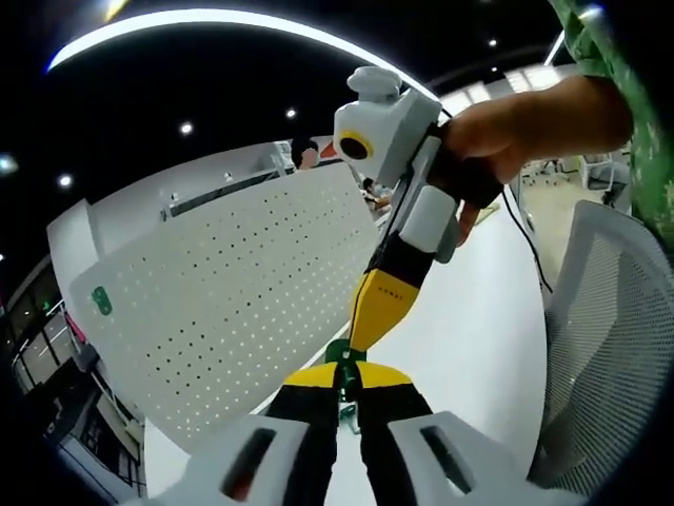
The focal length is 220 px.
depth check: the surface at (400, 285) vs the surface at (467, 89), which is farther
Return JSON. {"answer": "surface at (467, 89)"}
In this image, which is closer: the surface at (255, 380) or the surface at (376, 384)? Return JSON. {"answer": "surface at (376, 384)"}
From the camera's point of view, is the surface at (249, 371) more than 80 cm away? Return JSON. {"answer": false}
Quick one: depth of the surface at (495, 377), in cm? Return JSON. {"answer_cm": 20.1}
Give the depth of the surface at (524, 241) relative to the camera. (in cm) Return JSON. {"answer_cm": 43.5}
